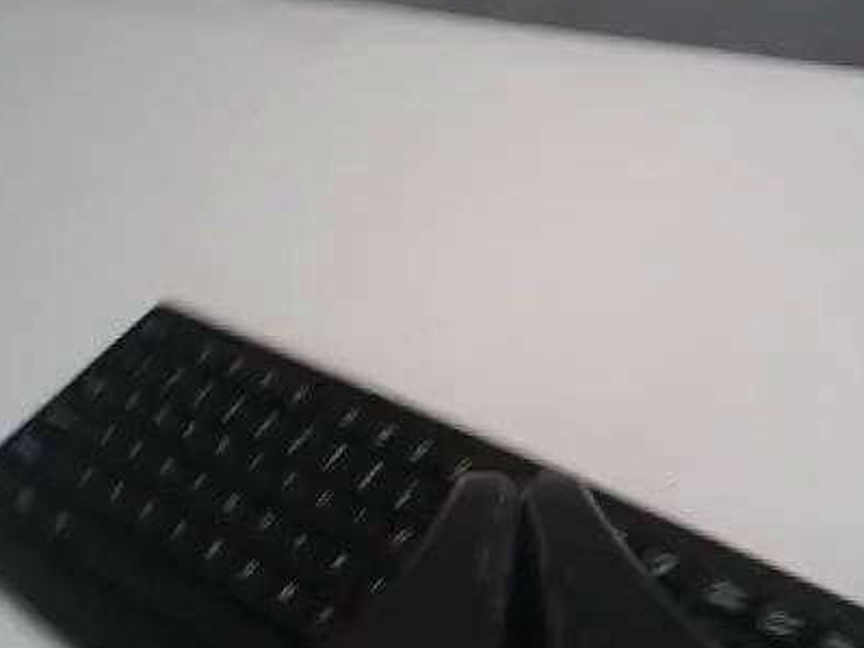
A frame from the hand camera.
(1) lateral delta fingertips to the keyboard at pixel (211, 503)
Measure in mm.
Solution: I'd say 115 millimetres left.
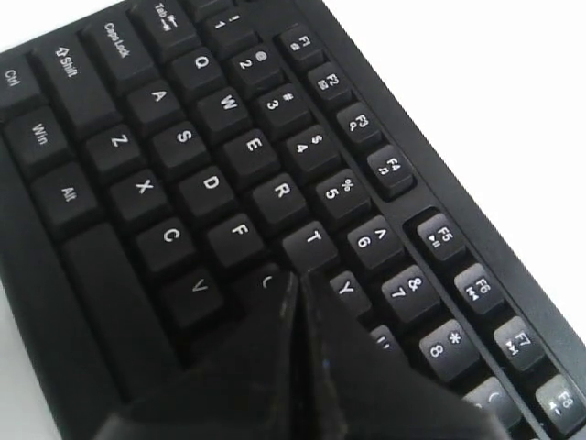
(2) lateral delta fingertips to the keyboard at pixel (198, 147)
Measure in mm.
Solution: I'd say 32 millimetres left.
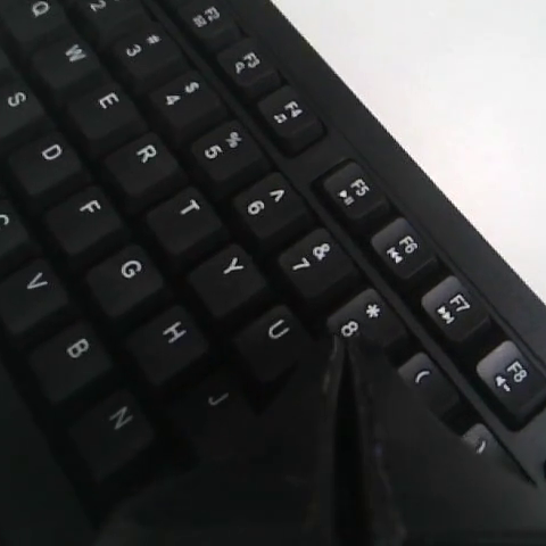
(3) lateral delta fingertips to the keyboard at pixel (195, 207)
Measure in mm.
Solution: I'd say 36 millimetres left.
